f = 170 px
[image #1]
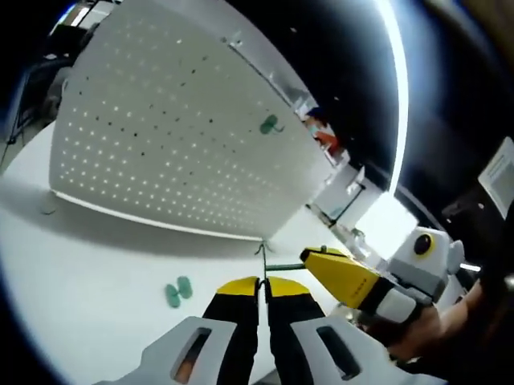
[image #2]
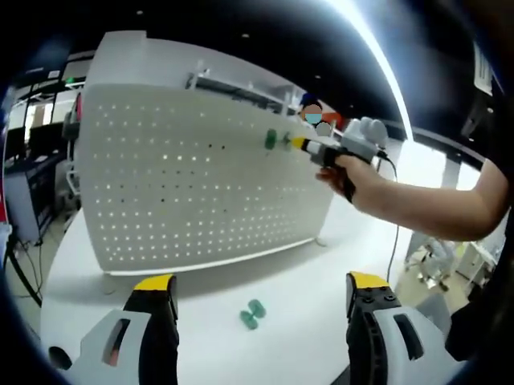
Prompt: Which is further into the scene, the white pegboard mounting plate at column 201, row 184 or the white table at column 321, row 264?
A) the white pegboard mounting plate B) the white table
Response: B

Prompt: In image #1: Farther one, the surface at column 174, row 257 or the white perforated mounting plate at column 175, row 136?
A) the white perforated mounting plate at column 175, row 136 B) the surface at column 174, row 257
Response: B

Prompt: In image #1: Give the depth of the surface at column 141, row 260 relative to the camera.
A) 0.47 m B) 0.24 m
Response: B

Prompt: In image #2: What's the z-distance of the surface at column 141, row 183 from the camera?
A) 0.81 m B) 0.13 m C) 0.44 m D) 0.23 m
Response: D

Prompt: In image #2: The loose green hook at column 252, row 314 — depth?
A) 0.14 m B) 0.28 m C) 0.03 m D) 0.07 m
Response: B

